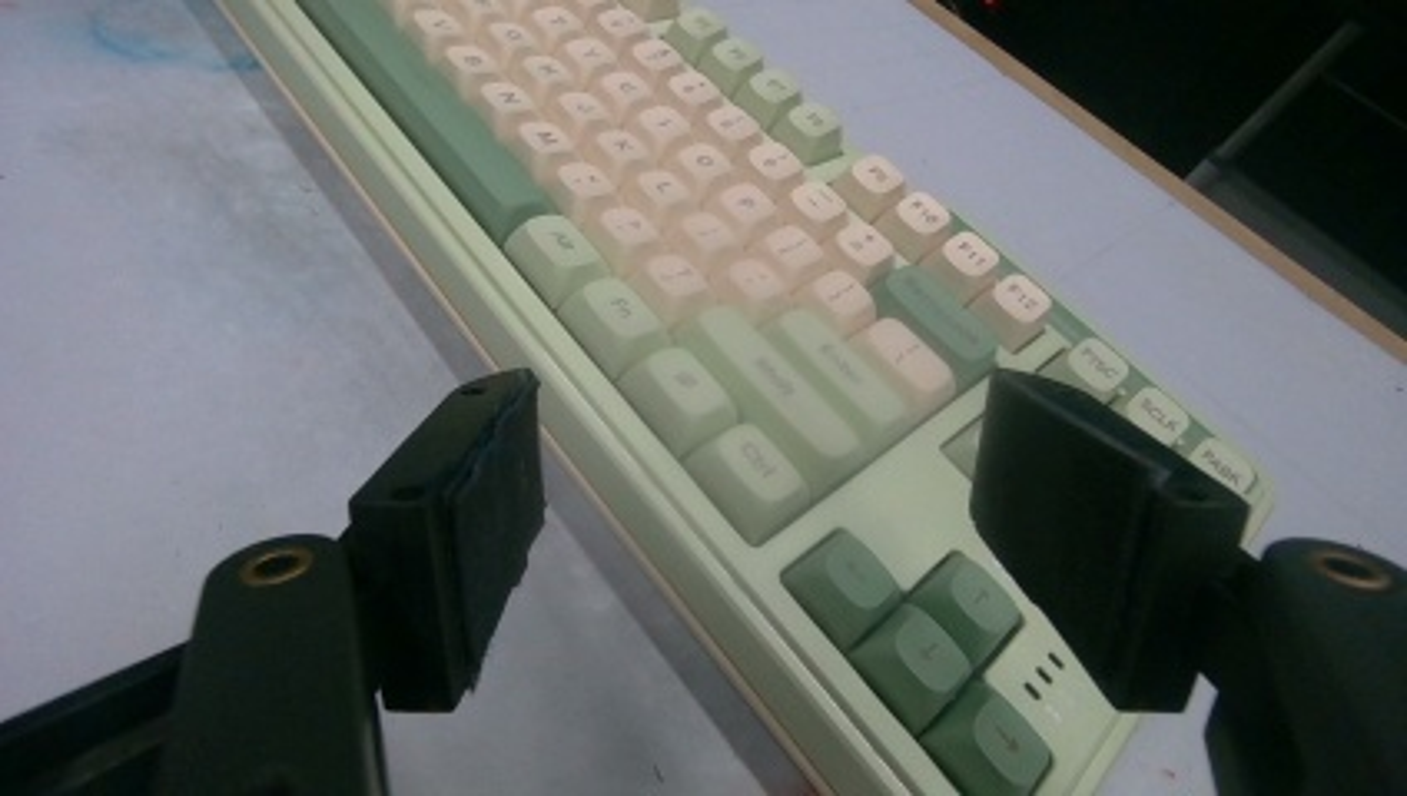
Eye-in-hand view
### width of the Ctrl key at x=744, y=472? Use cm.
Approximately 2.1 cm.

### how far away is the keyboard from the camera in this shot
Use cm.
The keyboard sits about 17.7 cm away.

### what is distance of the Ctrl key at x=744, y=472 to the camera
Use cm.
14.5 cm from the camera.

